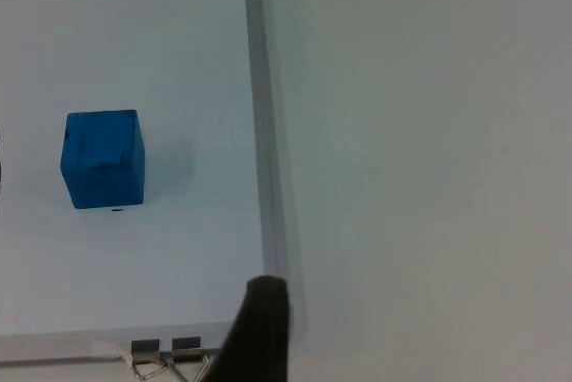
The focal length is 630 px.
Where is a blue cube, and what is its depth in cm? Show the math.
Pixel: (102, 159)
Edge pixels: (100, 112), (104, 207)
Size in the image = √((104 − 100)² + (207 − 112)²) = 95 px
Real size ≈ 6.7 cm
Depth = focal length × real size / size in the image = 630 × 6.7 / 95 = 44.4 cm
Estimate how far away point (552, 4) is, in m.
0.598
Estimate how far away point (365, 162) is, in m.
0.481
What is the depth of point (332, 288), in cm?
41.3
